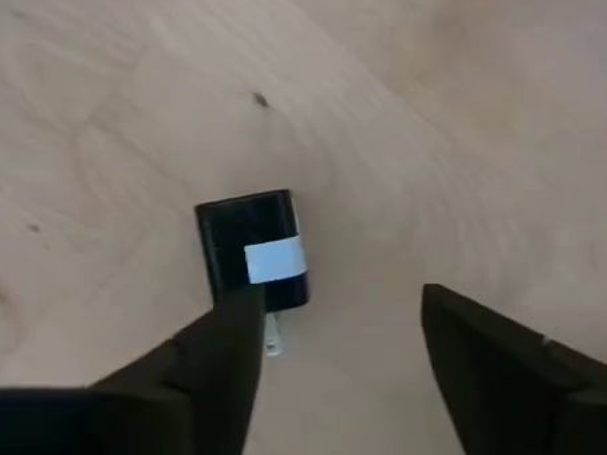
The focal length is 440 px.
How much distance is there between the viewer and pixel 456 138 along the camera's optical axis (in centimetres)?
16.4

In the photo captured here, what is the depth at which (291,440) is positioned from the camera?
0.18 m

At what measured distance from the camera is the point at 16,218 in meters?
0.17

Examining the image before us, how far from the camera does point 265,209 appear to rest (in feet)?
0.46

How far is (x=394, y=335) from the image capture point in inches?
6.80

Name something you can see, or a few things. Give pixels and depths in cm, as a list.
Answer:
- worktop (71,103): 16.6 cm
- black charger (255,252): 13.7 cm

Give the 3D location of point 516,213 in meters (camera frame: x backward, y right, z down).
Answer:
(-0.166, 0.082, -0.005)

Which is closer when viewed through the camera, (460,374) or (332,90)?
(460,374)

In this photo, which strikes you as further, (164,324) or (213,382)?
(164,324)

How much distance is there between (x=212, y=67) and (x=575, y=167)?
0.14 metres

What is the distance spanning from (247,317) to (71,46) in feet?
0.47

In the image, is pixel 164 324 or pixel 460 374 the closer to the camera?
pixel 460 374

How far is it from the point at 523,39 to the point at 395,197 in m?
0.07

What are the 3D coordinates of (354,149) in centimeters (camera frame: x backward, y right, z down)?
(-16.6, 1.9, -3.0)

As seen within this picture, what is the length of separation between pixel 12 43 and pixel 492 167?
0.19 m

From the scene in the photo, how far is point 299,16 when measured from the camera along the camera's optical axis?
161 mm

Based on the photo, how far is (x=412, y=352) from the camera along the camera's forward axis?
17.3 centimetres

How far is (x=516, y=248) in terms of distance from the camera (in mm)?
168
